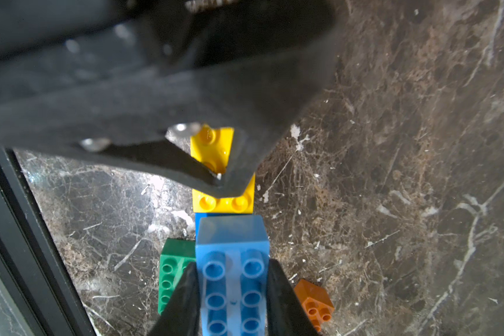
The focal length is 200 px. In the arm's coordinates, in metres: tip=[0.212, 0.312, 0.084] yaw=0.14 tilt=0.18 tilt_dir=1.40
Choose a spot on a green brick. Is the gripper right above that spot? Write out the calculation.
Green brick: at (178, 252)
Where the gripper would land: (233, 272)
Error right in the picture ≈ -0.043 m
Error up in the picture ≈ -0.041 m (measured in the arm's xy plane; from this camera angle, the point appears above the landing spot)
Picture right, in the arm's axes = (cos(yaw), sin(yaw)) = (cos(0.14), sin(0.14)) = (0.990, 0.140)
Picture up, in the arm's axes = (-sin(yaw), cos(yaw)) = (-0.140, 0.990)
Move = error right × picture right + error up × picture up = -0.043 × (0.990, 0.140) + (-0.041) × (-0.140, 0.990) = (-0.037, -0.047) m
Goal = tip + move = (0.212, 0.312) + (-0.037, -0.047) = (0.175, 0.265) m
Distance to move = √((-0.037)² + (-0.047)²) = 0.060 m
Lined up (within 0.02 m)? 0.060 ≥ 0.02, so no
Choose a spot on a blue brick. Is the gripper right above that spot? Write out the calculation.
Blue brick: at (232, 249)
Where the gripper would land: (233, 272)
Error right in the picture ≈ -0.001 m
Error up in the picture ≈ 0.016 m
Picture right, in the arm's axes = (cos(yaw), sin(yaw)) = (cos(0.14), sin(0.14)) = (0.990, 0.140)
Picture up, in the arm's axes = (-sin(yaw), cos(yaw)) = (-0.140, 0.990)
Move = error right × picture right + error up × picture up = -0.001 × (0.990, 0.140) + 0.016 × (-0.140, 0.990) = (-0.003, 0.016) m
Goal = tip + move = (0.212, 0.312) + (-0.003, 0.016) = (0.209, 0.328) m
Distance to move = √((-0.003)² + 0.016²) = 0.016 m
Lined up (within 0.02 m)? 0.016 < 0.02, so yes
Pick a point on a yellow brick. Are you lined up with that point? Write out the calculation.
Yellow brick: at (211, 143)
Where the gripper would land: (233, 272)
Error right in the picture ≈ -0.010 m
Error up in the picture ≈ 0.056 m
Picture right, in the arm's axes = (cos(yaw), sin(yaw)) = (cos(0.14), sin(0.14)) = (0.990, 0.140)
Picture up, in the arm's axes = (-sin(yaw), cos(yaw)) = (-0.140, 0.990)
Move = error right × picture right + error up × picture up = -0.010 × (0.990, 0.140) + 0.056 × (-0.140, 0.990) = (-0.018, 0.054) m
Goal = tip + move = (0.212, 0.312) + (-0.018, 0.054) = (0.194, 0.366) m
Distance to move = √((-0.018)² + 0.054²) = 0.057 m
Lined up (within 0.02 m)? 0.057 ≥ 0.02, so no
